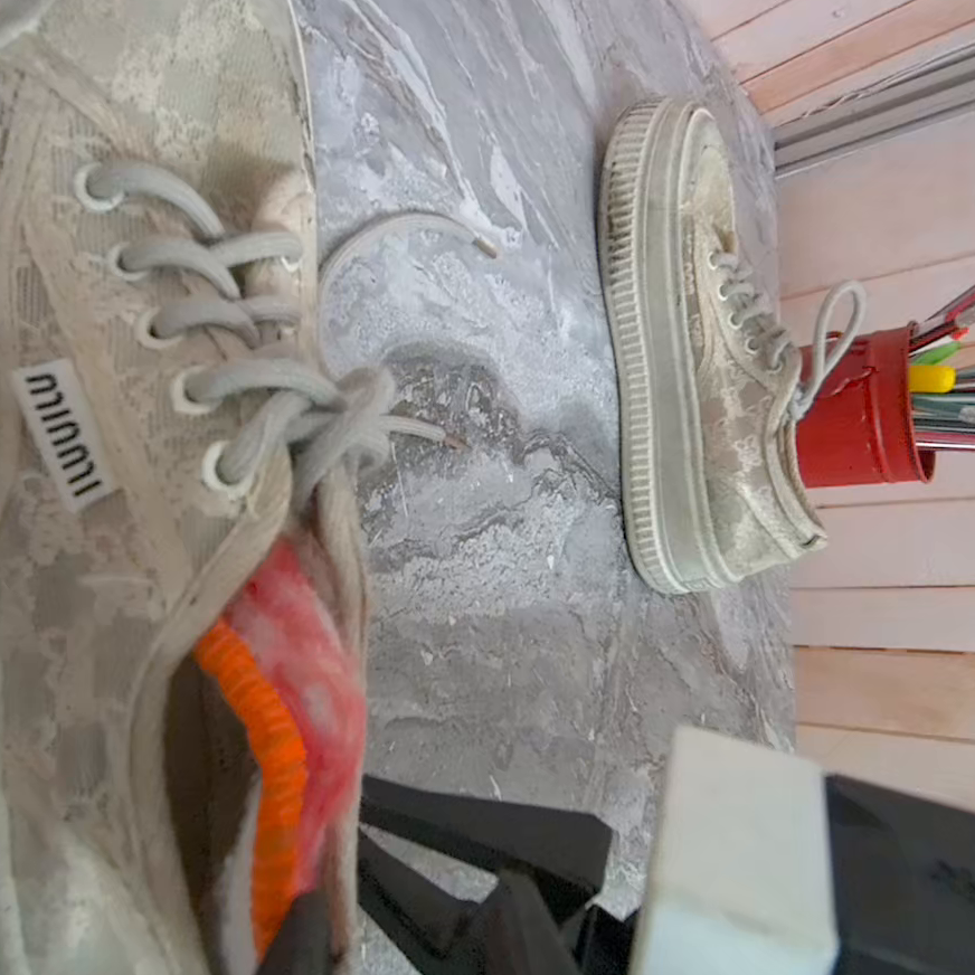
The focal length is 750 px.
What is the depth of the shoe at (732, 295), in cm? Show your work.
Actual size ≈ 22.1 cm
Edges: (717, 126), (758, 570)
Size in pixels = √((758 - 717)² + (570 - 126)²) = 446 px
Depth = focal length × actual size / size in pixels = 750 × 22.1 / 446 = 37.2 cm
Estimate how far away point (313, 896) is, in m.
0.09
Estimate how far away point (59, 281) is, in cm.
14.0
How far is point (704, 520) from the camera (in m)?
0.38
